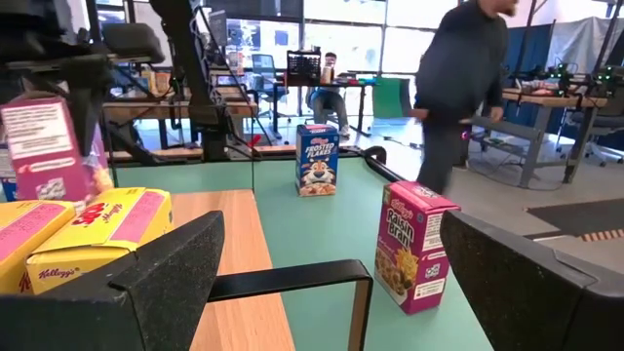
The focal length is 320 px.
Which side, right or left, should the arm veer to deliberately nudge the yellow box at pixel 127,218?
=> left
Suppose the image were accidentally flipped left-to-right. On which side of centre would the pink box at pixel 410,256 then be, left or right?
=> left
If you swept your gaze across the photo from one side edge to the other, which edge, left or right, should you start from to reach the pink box at pixel 410,256 as late as possible?
=> left
